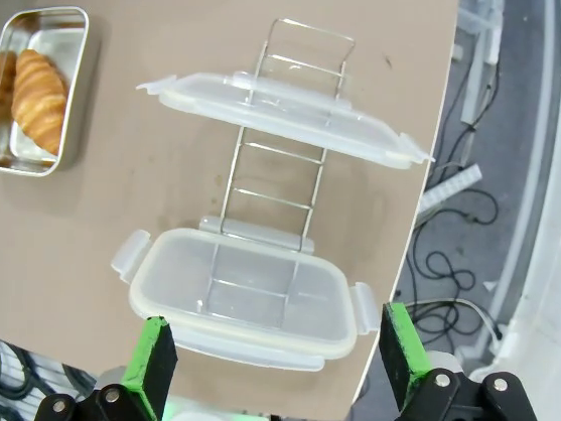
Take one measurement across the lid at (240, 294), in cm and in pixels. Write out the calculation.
Physical span ≈ 18.5 cm
Opposite edges: (137, 272), (354, 318)
Span in the image = √((354 − 137)² + (318 − 272)²) = 222 px
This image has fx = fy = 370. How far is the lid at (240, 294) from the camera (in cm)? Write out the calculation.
Distance = focal length × physical span / span in the image = 370 × 18.5 / 222 = 30.8 cm
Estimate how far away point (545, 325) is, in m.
1.16
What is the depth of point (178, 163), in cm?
37.7
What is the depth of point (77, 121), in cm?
35.3
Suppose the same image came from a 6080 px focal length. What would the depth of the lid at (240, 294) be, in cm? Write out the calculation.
Distance = focal length × physical span / span in the image = 6080 × 18.5 / 222 = 506.7 cm
